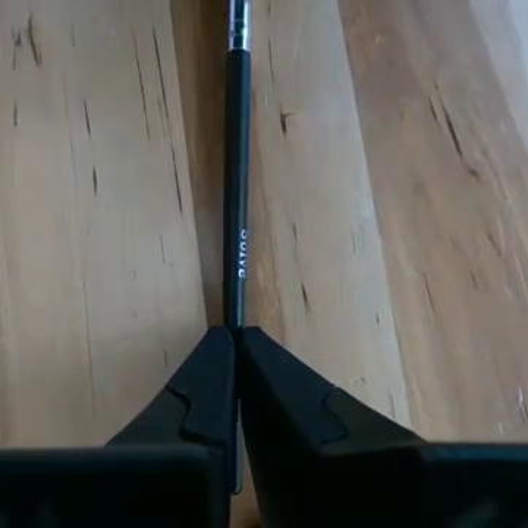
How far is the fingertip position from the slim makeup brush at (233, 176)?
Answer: About 0.042 m.
